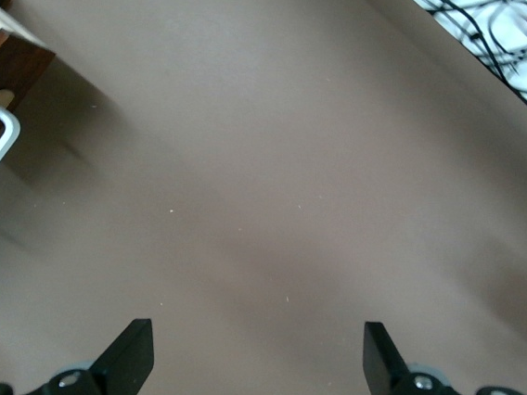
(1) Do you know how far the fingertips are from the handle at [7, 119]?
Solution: Close to 15.4 inches.
